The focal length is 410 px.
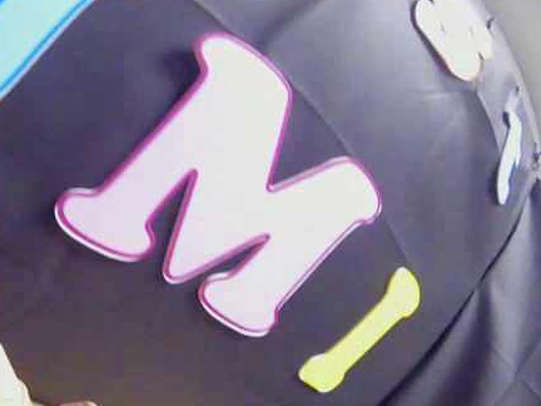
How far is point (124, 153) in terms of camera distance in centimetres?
37.9

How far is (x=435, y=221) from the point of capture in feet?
2.38

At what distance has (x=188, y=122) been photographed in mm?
401

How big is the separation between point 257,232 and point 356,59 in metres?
0.31

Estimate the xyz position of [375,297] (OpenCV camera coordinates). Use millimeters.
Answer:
(188, 166, 669)

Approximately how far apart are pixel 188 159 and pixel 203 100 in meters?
0.07

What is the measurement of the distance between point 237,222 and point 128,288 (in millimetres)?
156

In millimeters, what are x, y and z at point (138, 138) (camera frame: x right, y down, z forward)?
(-124, -76, 381)

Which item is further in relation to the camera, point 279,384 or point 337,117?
point 279,384

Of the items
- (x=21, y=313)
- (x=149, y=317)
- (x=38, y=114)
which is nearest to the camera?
(x=38, y=114)

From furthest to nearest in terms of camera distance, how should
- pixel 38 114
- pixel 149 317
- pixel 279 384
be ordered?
pixel 279 384
pixel 149 317
pixel 38 114

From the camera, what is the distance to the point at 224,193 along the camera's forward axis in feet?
1.47

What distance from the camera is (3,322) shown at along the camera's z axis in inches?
14.74

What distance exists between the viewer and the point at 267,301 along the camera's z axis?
53.9 centimetres

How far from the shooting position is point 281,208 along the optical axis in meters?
0.49

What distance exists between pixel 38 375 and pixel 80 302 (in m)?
0.16

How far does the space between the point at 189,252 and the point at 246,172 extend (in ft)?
0.40

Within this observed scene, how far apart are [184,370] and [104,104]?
1.389 ft

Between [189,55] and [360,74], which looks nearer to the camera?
[189,55]

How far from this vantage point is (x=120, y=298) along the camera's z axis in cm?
43.2

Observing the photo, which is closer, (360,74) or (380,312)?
(360,74)

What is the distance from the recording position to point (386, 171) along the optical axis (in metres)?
0.60

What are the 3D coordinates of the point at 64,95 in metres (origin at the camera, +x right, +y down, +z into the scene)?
(-0.176, -0.124, 0.333)
